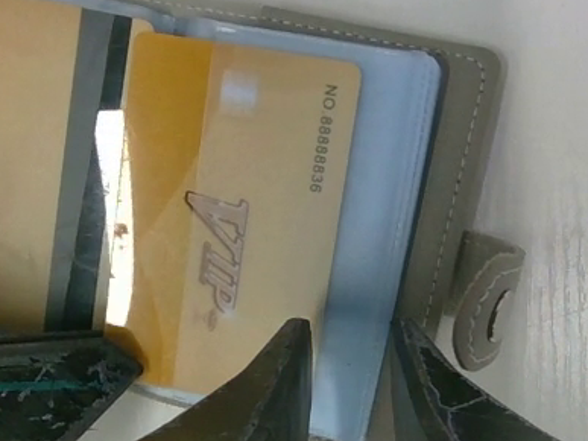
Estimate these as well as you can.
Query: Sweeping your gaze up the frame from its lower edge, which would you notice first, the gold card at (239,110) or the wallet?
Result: The wallet
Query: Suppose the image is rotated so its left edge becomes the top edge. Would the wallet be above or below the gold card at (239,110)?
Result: Below
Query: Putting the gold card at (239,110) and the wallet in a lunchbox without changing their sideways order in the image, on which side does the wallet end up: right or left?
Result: Right
